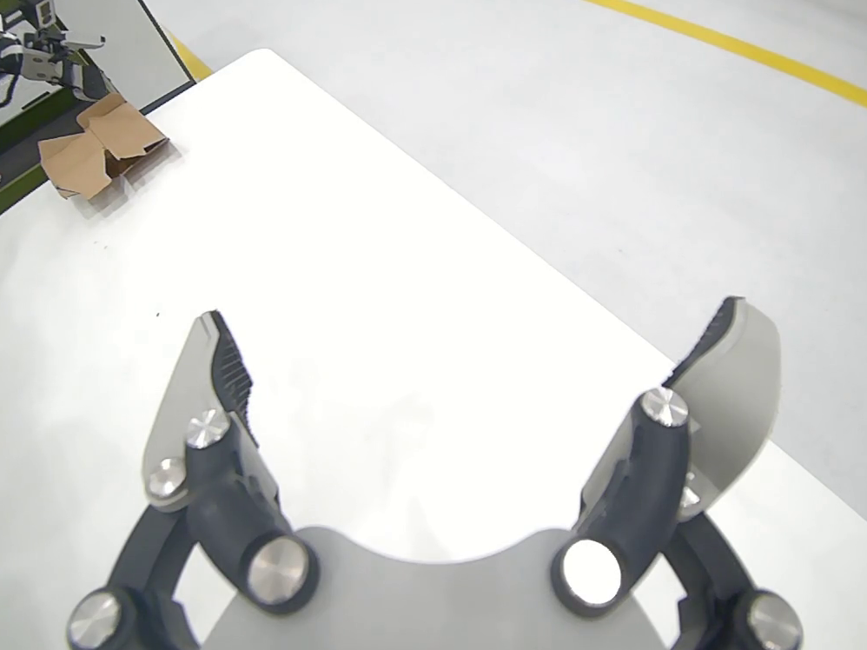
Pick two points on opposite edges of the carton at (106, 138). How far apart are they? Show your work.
Real size ≈ 14.5 cm
Endpoints: (50, 181), (140, 114)
Apparent size = √((140 − 50)² + (181 − 114)²) = 112 px
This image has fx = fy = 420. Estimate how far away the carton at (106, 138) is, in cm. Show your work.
Depth = focal length × real size ÷ apparent size = 420 × 14.5 ÷ 112 = 54.4 cm
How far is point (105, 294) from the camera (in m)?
0.44
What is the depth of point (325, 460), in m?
0.33
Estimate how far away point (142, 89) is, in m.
1.33
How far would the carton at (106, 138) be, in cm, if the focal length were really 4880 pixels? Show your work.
Depth = focal length × real size ÷ apparent size = 4880 × 14.5 ÷ 112 = 631.8 cm
